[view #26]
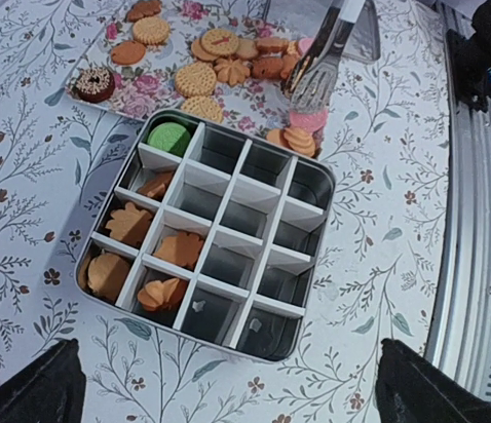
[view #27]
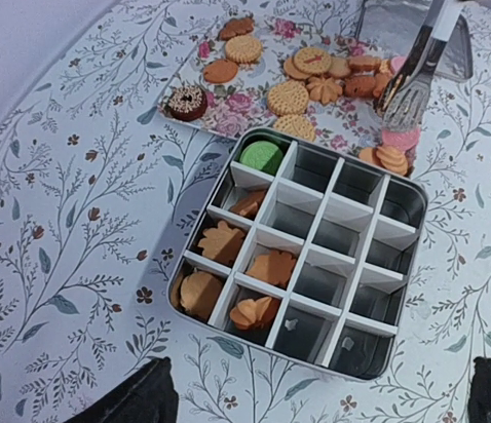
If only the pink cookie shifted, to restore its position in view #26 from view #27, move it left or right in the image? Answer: Left
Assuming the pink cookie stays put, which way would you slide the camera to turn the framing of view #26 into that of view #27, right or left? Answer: Left
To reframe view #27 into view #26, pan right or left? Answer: Right
